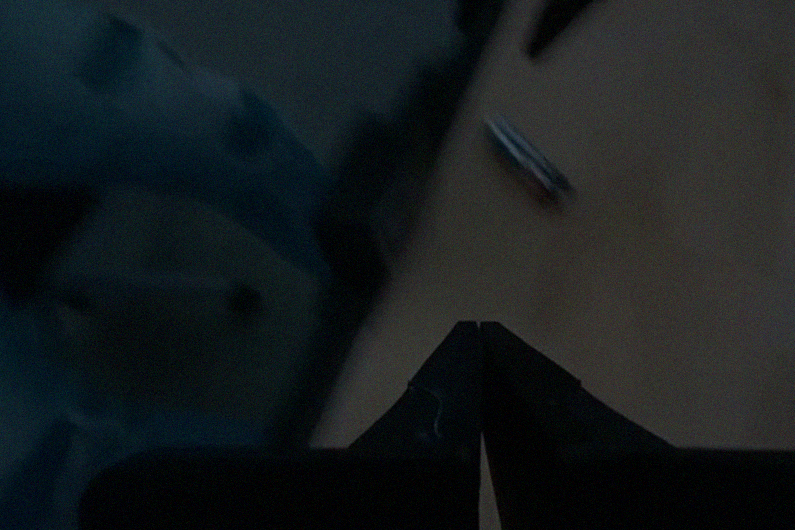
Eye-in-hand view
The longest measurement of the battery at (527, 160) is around 52 mm.
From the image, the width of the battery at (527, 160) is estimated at 18 mm.
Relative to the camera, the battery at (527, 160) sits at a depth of 224 mm.
